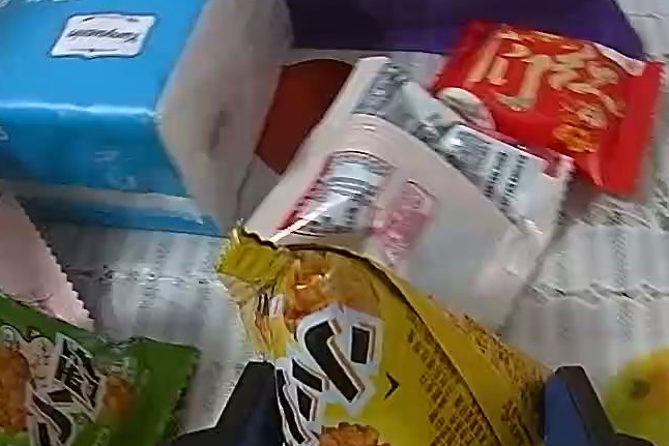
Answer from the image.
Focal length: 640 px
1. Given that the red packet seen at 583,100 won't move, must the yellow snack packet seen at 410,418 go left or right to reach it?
Right.
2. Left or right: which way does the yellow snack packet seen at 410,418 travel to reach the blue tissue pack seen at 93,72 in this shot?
Left.
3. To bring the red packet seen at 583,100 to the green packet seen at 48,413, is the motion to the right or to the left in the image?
Left.
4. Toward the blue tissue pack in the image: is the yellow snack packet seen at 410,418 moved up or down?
Up.
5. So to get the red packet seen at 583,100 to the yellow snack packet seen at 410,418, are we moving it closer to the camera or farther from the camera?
Closer.
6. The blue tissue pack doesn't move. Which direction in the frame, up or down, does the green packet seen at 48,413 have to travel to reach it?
Up.
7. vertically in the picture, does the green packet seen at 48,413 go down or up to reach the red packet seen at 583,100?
Up.
